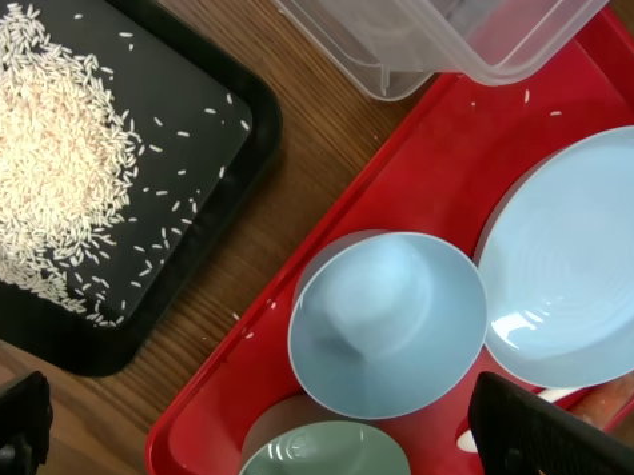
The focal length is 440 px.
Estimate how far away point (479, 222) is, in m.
0.287
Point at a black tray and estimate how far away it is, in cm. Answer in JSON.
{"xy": [178, 75], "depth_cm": 23.6}
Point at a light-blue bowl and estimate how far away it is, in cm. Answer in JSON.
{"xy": [389, 322], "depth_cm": 29.7}
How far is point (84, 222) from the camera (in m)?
0.252
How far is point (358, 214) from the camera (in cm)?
27.3
